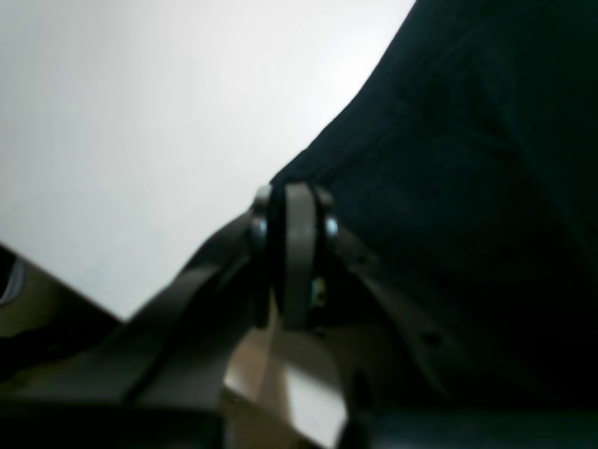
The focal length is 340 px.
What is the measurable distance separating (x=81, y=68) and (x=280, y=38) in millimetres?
104

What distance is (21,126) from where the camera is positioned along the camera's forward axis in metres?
0.166

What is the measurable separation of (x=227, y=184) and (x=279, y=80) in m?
0.058

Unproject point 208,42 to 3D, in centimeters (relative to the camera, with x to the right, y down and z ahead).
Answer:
(-4.6, -9.3, 17.0)

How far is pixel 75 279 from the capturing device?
0.156 meters

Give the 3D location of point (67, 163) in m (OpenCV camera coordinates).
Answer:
(-0.116, -0.031, 0.164)

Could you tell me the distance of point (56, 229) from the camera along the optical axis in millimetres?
159

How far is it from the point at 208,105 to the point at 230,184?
0.138 ft

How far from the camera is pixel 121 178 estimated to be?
0.162m

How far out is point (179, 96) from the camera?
0.548 feet

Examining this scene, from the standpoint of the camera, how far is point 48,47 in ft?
0.563

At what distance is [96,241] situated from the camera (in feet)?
0.518

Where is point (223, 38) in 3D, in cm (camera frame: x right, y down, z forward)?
(-3.9, -9.4, 17.0)

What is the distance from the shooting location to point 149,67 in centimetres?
16.9

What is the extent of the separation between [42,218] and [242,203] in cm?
10.0

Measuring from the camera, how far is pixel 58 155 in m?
0.164

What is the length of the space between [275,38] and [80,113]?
4.16 inches

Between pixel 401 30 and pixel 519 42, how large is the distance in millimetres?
55
